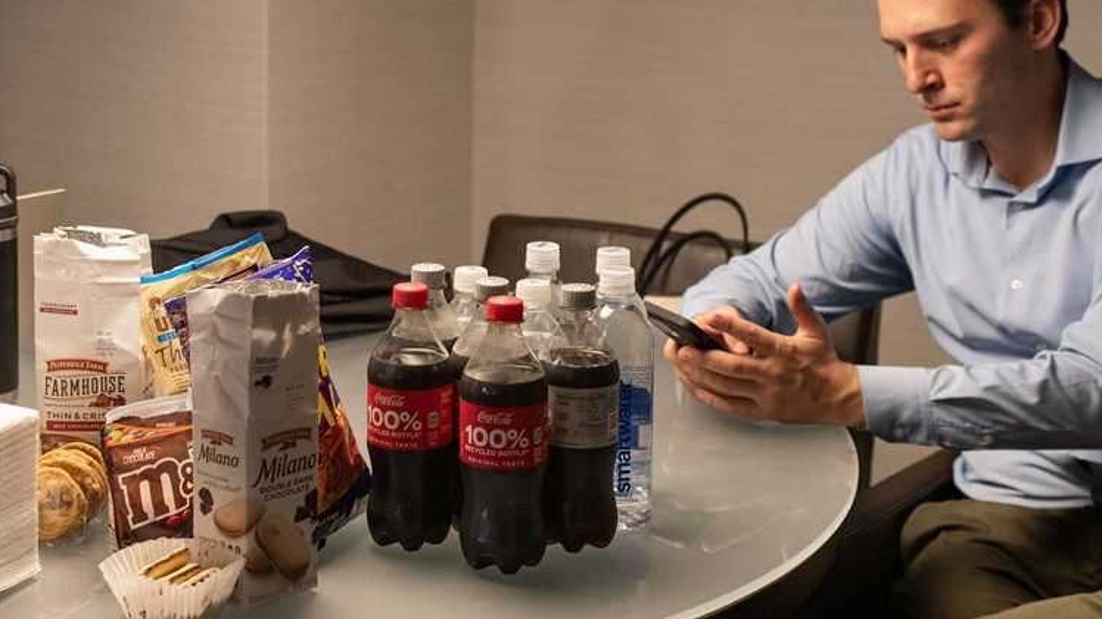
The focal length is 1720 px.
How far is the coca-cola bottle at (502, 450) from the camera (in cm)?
142.6
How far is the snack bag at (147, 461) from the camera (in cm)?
145.3
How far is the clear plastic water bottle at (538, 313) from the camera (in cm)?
156.2
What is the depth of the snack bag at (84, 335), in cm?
157.8
